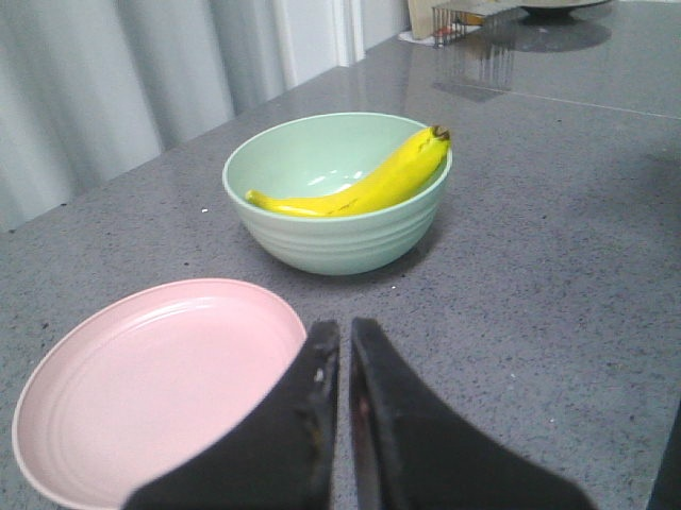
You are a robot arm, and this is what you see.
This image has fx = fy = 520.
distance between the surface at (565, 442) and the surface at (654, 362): 9.9 cm
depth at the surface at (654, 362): 36.7 cm
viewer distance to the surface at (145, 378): 38.5 cm
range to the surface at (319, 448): 6.4 cm
